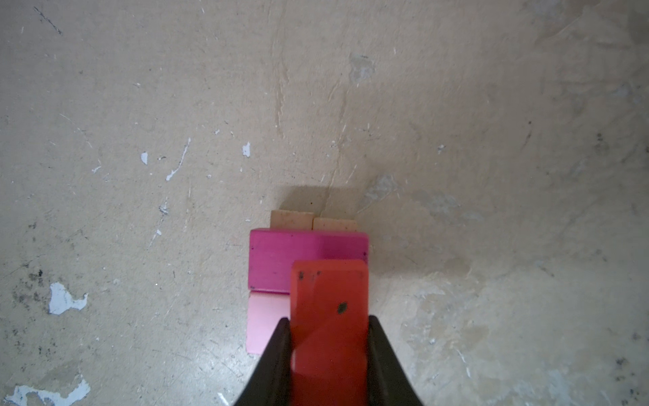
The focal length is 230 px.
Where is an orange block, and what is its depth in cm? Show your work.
Pixel: (328, 282)
Endpoints: (291, 332), (367, 332)
Span in pixels = 367 - 291 = 76 px
True span ≈ 2.8 cm
Distance from the camera = focal length × true span / span in pixels = 230 × 2.8 / 76 = 8.5 cm
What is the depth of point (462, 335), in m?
0.13
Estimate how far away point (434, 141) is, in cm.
13.7
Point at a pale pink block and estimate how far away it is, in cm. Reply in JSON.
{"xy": [269, 306], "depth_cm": 11.5}
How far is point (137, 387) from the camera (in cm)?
15.4
